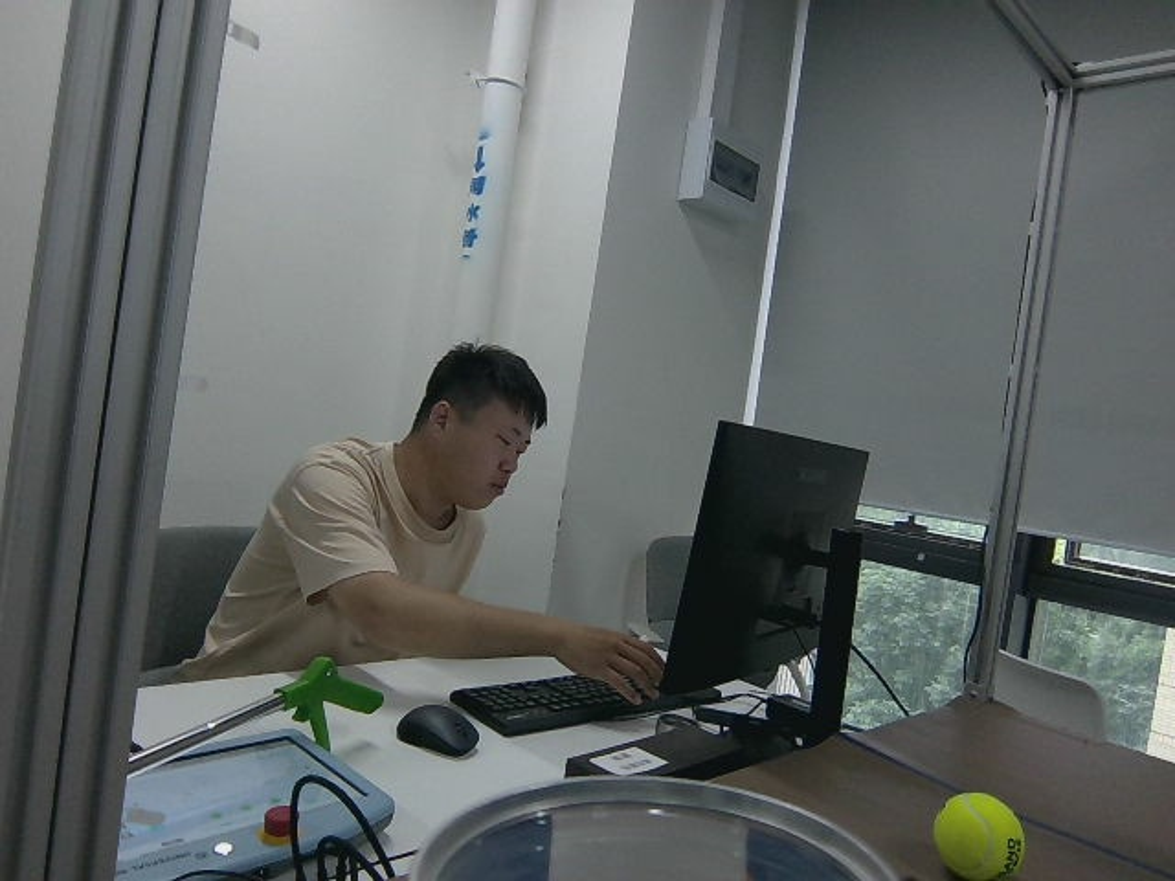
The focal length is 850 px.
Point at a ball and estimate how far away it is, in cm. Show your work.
Position in the image: (977, 826)
Edges: (935, 836), (1023, 836)
Size in pixels = 1023 - 935 = 88 px
True size ≈ 6.6 cm
Distance from the camera = focal length × true size / size in pixels = 850 × 6.6 / 88 = 63.8 cm
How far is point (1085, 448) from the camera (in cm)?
219.6
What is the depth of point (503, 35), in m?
2.506
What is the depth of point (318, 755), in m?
0.903
